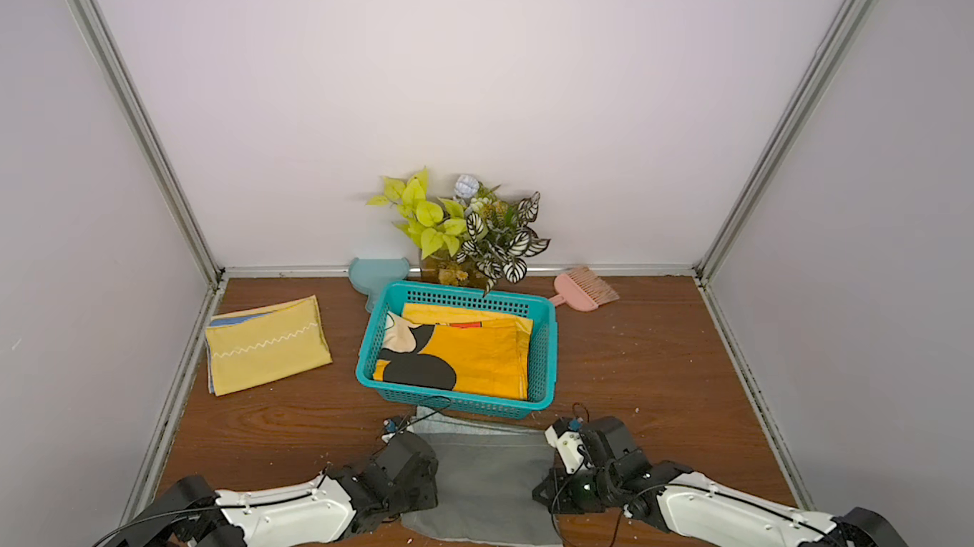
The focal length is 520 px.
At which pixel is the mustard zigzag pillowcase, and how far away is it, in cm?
(284, 338), 110.0 cm
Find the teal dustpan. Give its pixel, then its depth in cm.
(370, 276), 122.2 cm
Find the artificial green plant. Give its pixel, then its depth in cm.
(476, 237), 94.3 cm
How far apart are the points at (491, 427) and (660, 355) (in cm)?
42.5
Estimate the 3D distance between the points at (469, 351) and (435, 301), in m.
0.132
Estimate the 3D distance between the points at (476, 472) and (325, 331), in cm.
44.8
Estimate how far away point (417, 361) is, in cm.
102.3
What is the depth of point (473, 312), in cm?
107.3
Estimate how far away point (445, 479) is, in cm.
90.7
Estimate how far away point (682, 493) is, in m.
0.602
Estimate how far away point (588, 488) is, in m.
0.756
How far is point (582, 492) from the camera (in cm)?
76.1
